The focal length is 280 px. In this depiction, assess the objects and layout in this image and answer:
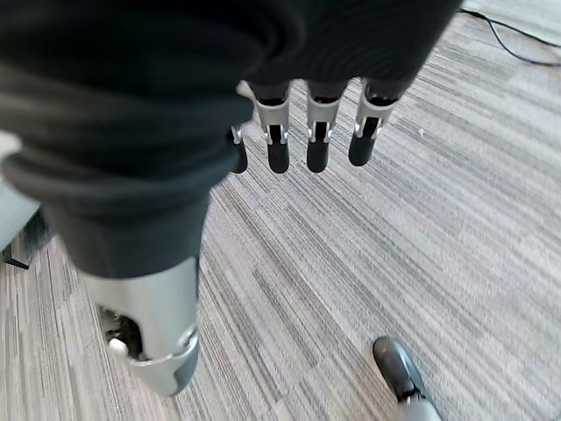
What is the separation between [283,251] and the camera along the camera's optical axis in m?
0.718

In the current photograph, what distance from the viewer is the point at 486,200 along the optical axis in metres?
0.563

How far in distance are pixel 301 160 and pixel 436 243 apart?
394mm

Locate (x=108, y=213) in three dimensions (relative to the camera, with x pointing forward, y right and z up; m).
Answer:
(0.069, -0.040, 0.002)

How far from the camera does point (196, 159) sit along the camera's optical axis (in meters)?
0.069

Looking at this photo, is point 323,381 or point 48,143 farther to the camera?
point 323,381

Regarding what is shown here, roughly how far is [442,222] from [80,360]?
1.154 m

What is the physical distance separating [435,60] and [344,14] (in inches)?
33.23

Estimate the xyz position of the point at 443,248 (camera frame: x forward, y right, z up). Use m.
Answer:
(0.566, 0.357, -0.054)

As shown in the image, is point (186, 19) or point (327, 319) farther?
point (327, 319)

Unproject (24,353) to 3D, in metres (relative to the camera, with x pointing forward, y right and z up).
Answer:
(1.092, -0.980, -0.529)

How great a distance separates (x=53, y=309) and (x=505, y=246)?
1.451 meters

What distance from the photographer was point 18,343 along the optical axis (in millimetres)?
1134

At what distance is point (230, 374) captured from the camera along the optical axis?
0.672 meters

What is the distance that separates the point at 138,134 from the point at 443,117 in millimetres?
772

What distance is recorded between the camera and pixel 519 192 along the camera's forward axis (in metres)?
0.546

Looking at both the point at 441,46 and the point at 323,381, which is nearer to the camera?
the point at 323,381

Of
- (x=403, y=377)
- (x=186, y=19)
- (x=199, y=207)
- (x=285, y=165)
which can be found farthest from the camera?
(x=403, y=377)

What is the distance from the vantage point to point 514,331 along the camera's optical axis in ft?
1.572

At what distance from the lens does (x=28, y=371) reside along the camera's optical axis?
1042 mm

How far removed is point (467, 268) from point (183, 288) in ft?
2.017

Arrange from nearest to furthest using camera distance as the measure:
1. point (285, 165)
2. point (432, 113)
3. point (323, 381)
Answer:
point (285, 165), point (323, 381), point (432, 113)

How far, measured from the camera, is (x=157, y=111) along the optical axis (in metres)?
0.063
